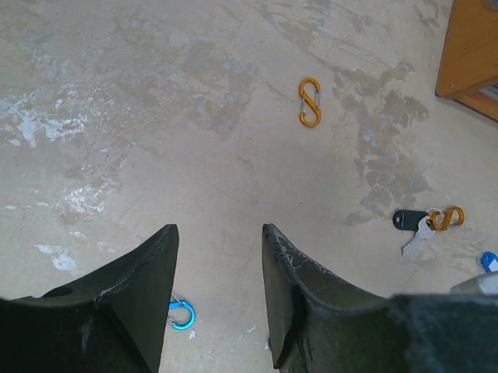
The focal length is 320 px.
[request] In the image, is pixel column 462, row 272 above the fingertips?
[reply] No
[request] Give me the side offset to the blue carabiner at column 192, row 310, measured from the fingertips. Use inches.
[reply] Left by 1.2 inches
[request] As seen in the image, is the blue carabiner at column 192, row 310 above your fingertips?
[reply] No
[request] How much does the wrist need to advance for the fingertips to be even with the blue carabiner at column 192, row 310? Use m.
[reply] 0.021 metres
